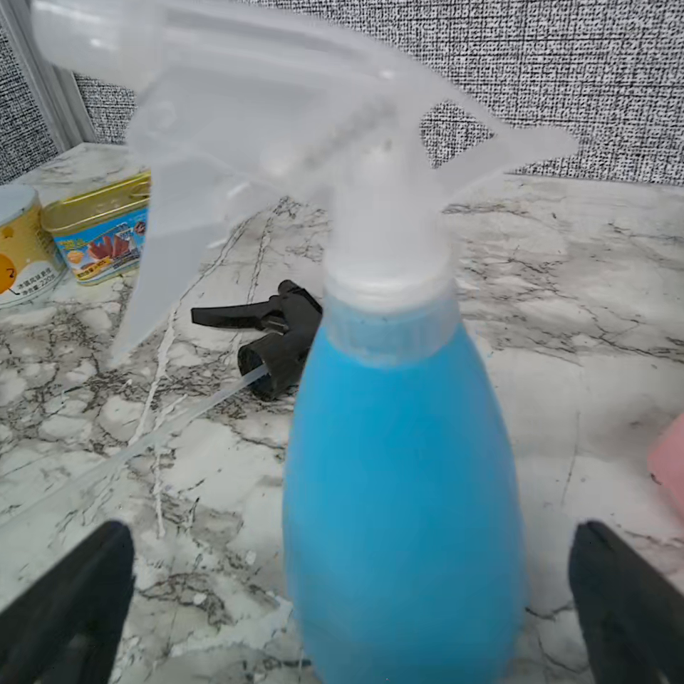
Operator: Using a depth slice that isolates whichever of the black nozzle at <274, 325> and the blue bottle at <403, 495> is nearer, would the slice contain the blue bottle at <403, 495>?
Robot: Yes.
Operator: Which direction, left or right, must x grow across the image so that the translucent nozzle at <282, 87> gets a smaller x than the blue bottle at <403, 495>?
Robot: Right.
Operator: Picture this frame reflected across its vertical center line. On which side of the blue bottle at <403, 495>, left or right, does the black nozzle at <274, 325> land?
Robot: Right.
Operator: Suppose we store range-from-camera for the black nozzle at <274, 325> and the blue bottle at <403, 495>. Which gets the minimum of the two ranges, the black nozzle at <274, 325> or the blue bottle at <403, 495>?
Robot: The blue bottle.
